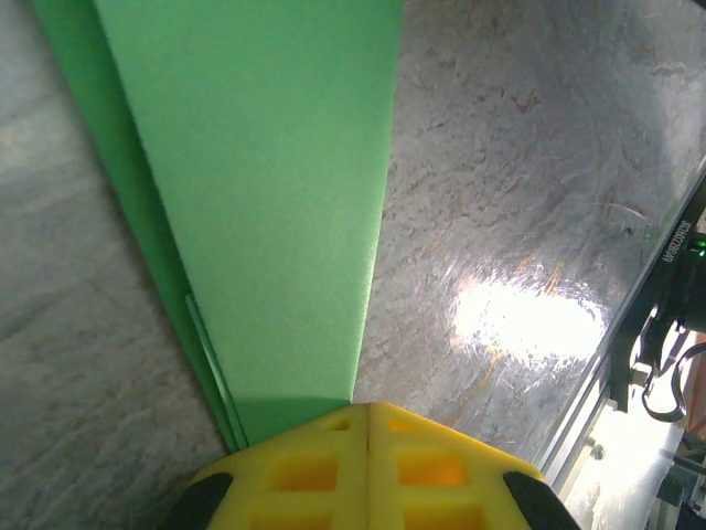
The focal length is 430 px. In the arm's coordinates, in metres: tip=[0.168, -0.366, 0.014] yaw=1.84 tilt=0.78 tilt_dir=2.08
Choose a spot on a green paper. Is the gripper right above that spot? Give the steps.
Green paper: at (260, 99)
Where the gripper would land: (356, 423)
Offset right in the picture ~ -0.022 m
Offset up in the picture ~ 0.065 m
Picture right, in the arm's axes = (cos(yaw), sin(yaw)) = (cos(1.84), sin(1.84)) = (-0.266, 0.964)
Picture up, in the arm's axes = (-sin(yaw), cos(yaw)) = (-0.964, -0.266)
Move = offset right * picture right + offset up * picture up = -0.022 * (-0.266, 0.964) + 0.065 * (-0.964, -0.266) = (-0.057, -0.038) m
Target = tip + move = (0.168, -0.366) + (-0.057, -0.038) = (0.111, -0.404) m
Length of the move = sqrt((-0.057)**2 + (-0.038)**2) = 0.069 m
Lined up (within 0.02 m)? 0.069 >= 0.02, so no
